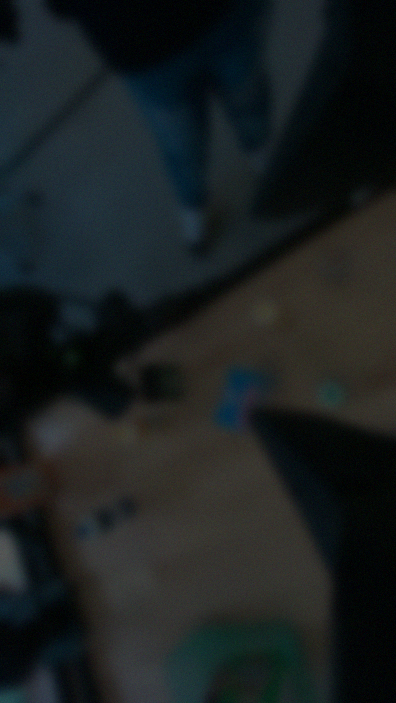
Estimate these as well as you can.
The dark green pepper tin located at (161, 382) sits 52.5 cm from the camera.
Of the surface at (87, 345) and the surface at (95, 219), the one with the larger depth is the surface at (95, 219).
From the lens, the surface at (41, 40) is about 202.8 cm away.
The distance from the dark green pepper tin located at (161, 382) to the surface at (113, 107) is 182.3 cm.
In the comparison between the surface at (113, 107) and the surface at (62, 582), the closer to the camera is the surface at (62, 582).
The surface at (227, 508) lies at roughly 54.1 cm from the camera.
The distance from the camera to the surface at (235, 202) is 148.2 cm.
